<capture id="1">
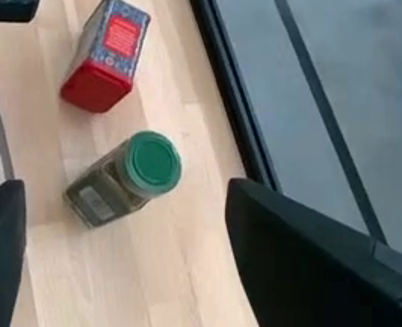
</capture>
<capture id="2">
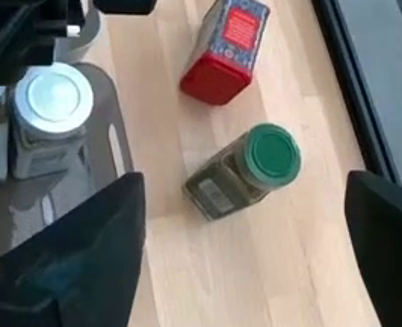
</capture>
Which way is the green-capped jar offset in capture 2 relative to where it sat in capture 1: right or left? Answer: Right.
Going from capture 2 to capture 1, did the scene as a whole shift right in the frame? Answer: No.
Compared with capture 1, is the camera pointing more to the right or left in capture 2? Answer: Left.
